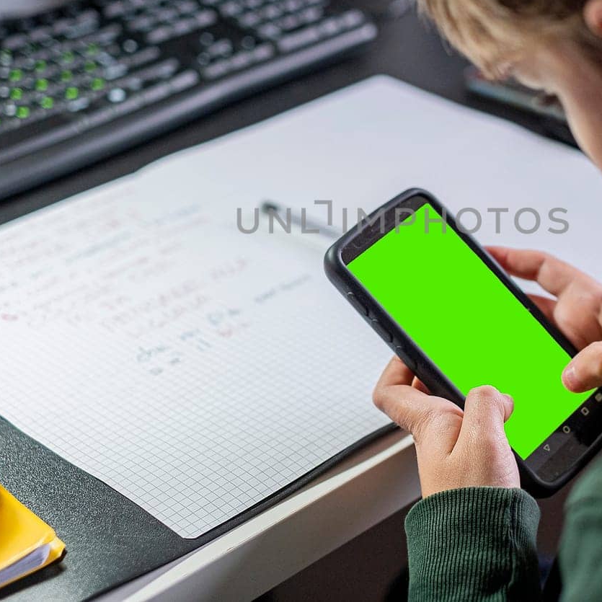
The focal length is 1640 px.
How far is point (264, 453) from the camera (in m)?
0.74
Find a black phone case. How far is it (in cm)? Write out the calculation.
Pixel: (423, 361)
Edge pixels: (345, 234), (587, 461)
Apparent span = √((587 − 345)² + (461 − 234)²) = 332 px
Physical span ≈ 15.6 cm
Distance from the camera = focal length × physical span ÷ apparent span = 1640 × 15.6 ÷ 332 = 77.1 cm
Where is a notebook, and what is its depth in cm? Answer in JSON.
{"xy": [236, 302], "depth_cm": 83.4}
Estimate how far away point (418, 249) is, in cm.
81.1
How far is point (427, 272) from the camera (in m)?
0.81
